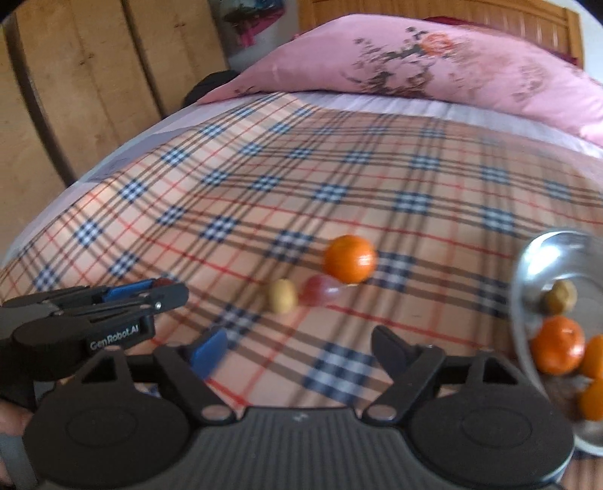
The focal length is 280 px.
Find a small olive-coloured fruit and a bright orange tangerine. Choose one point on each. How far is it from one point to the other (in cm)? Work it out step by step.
Small olive-coloured fruit: at (281, 291), depth ≈ 21.4 cm
Bright orange tangerine: at (350, 257), depth ≈ 21.6 cm
Offset in the image plane ≈ 5.9 cm
Depth offset = 21.6 − 21.4 = 0.2 cm
Distance = √(offset in the image plane² + depth offset²) = √(5.9² + 0.2²) = 5.9 cm
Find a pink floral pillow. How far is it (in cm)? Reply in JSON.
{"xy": [384, 55], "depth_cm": 55.8}
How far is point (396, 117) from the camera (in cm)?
47.2
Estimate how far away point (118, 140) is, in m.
1.38
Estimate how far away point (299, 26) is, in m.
1.53
